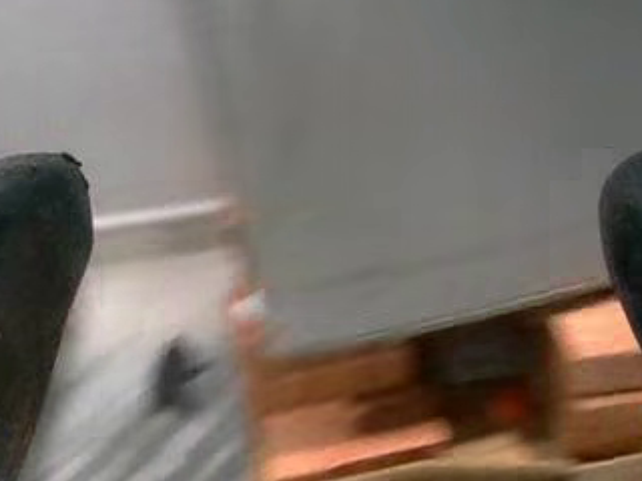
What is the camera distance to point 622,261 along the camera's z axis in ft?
0.32

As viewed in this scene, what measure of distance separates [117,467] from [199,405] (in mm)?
126

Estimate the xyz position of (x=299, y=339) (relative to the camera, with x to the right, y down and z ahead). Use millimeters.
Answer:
(-23, 100, 849)

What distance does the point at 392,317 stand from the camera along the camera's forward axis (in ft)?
2.81

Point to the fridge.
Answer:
(472,9)

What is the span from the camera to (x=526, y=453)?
0.96 m

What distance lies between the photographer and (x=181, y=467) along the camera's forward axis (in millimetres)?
1016

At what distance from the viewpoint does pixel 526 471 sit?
918mm

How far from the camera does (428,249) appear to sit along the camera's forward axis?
822mm

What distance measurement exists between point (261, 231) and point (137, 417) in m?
0.42

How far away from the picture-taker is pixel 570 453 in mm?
920

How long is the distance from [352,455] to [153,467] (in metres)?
0.26

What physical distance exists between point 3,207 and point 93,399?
3.574ft

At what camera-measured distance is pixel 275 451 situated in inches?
37.07

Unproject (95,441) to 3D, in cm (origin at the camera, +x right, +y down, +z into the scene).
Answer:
(-28.8, 25.4, 105.5)
